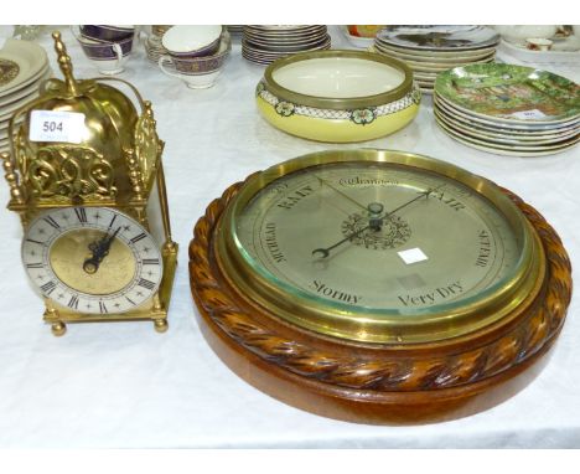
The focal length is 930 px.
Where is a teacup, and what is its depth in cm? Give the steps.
Position in the image: (198, 66)
Endpoints: (165, 73), (227, 56)
Apparent size = sqrt((227 - 165)**2 + (73 - 56)**2) = 64 px
True size ~ 10.2 cm
Distance = focal length * true size / apparent size = 930 * 10.2 / 64 = 148.2 cm
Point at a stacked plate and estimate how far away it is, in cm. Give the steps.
Position in the image: (436, 49)
Endpoints: (374, 49), (496, 46)
Apparent size = sqrt((496 - 374)**2 + (49 - 46)**2) = 122 px
True size ~ 18.8 cm
Distance = focal length * true size / apparent size = 930 * 18.8 / 122 = 143.3 cm
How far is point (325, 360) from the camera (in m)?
0.928
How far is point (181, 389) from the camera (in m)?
0.986
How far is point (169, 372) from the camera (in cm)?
100.0
